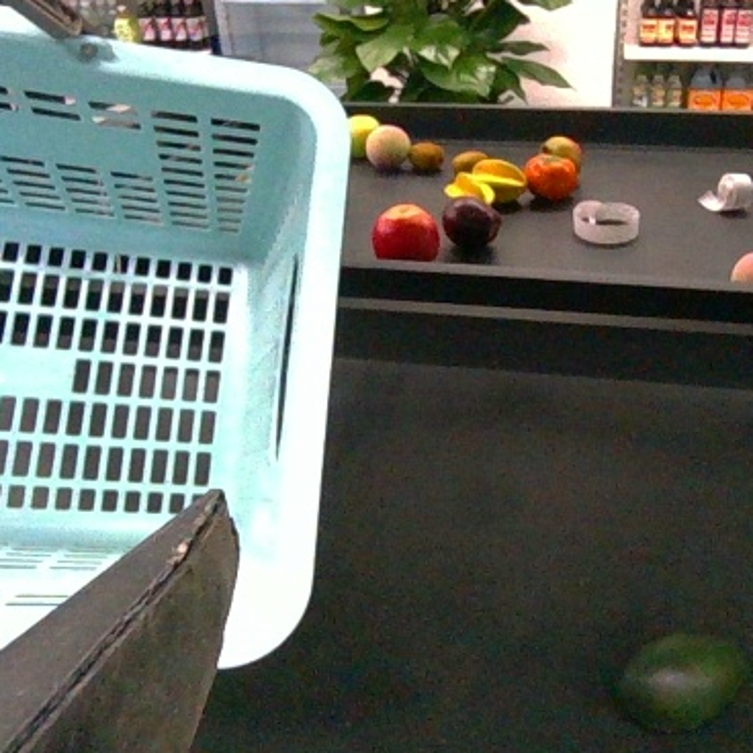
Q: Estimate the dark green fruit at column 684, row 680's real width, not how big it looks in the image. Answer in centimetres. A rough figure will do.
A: Something like 8 centimetres.
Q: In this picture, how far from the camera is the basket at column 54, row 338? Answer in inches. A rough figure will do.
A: Roughly 21 inches from the viewpoint.
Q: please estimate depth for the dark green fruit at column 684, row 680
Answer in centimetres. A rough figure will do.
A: Around 53 centimetres.
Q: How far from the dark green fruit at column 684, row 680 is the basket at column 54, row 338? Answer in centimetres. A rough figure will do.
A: Somewhere around 47 centimetres.
